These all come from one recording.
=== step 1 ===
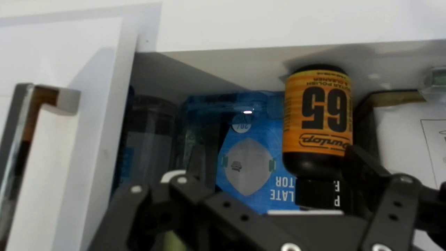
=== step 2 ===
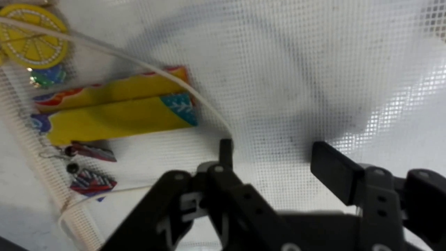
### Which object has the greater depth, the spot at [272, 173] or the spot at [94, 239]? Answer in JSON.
{"estimate": "spot at [94, 239]"}

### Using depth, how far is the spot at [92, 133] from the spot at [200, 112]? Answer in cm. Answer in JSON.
{"estimate_cm": 7.3}

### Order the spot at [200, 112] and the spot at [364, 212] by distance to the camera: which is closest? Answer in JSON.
{"estimate": "spot at [364, 212]"}

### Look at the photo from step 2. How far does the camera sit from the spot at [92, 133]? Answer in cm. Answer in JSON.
{"estimate_cm": 17.0}

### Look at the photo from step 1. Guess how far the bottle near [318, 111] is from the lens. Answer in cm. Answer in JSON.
{"estimate_cm": 16.8}

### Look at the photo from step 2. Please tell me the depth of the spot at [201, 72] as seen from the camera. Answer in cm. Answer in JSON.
{"estimate_cm": 15.3}

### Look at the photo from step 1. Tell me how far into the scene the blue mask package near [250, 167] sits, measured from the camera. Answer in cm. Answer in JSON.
{"estimate_cm": 24.8}

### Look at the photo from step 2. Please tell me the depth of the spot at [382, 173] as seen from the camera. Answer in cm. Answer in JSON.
{"estimate_cm": 12.0}

